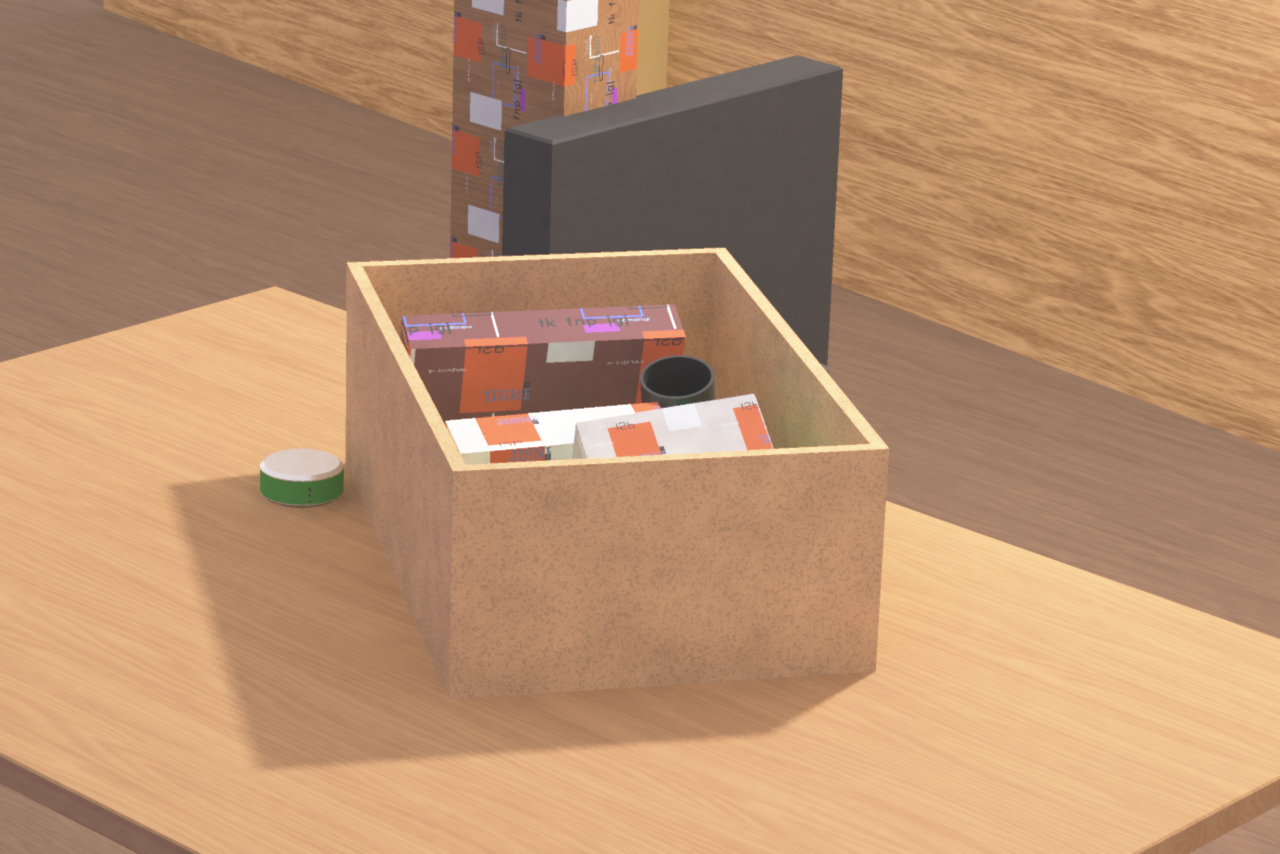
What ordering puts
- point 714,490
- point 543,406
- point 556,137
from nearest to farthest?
point 714,490 < point 543,406 < point 556,137

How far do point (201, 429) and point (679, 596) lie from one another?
0.804m

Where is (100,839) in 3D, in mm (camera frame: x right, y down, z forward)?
(-682, 521, 4760)

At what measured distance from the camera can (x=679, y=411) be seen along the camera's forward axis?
350.1 centimetres

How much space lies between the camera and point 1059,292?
653.9 cm

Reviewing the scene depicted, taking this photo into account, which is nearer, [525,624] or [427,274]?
[525,624]

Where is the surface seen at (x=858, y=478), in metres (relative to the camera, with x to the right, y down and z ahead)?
(0.198, 0.047, 3.406)

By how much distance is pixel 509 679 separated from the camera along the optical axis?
339.7 centimetres

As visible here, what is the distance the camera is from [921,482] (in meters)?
6.036

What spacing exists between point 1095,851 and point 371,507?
3.105 ft

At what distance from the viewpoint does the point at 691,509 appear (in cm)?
337.9

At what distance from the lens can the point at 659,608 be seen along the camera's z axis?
11.175 ft

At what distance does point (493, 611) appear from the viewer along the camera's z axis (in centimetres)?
336.9

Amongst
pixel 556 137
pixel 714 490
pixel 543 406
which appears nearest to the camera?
pixel 714 490

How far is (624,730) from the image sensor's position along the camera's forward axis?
334.0cm

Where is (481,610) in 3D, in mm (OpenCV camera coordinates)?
(-142, 164, 3366)

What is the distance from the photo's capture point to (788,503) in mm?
3399

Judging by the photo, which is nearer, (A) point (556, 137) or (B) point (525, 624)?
(B) point (525, 624)

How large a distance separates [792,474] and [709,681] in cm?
21.1

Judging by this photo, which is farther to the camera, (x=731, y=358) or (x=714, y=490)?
(x=731, y=358)

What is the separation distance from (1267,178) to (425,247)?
1.733 metres

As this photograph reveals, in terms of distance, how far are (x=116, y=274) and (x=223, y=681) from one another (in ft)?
11.710

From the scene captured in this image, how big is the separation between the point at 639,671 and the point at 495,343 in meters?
0.449
